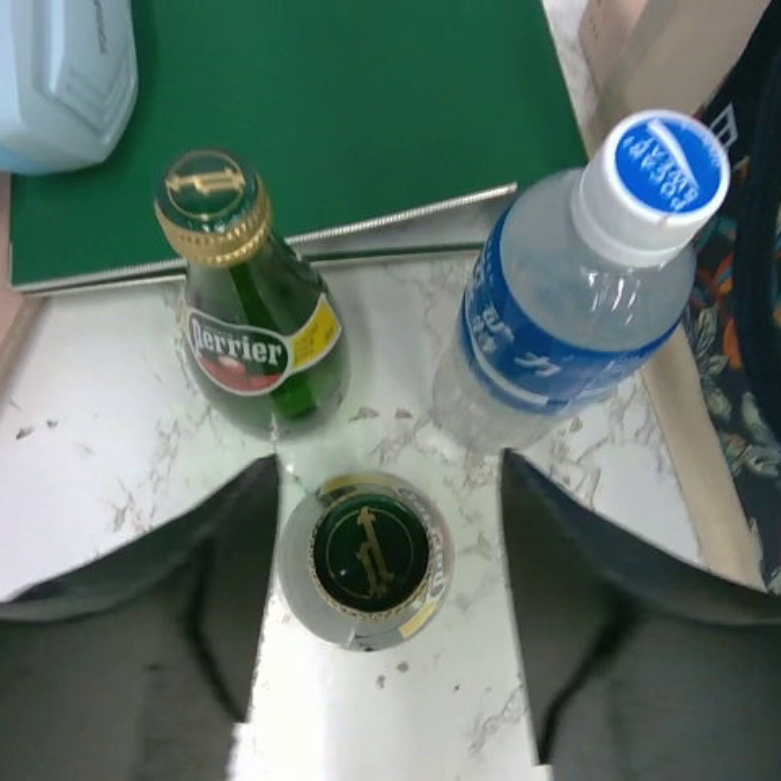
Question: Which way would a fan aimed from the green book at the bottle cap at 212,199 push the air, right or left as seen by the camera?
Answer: left

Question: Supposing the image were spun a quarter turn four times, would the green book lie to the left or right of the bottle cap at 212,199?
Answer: right

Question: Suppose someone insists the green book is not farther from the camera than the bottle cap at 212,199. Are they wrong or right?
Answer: wrong

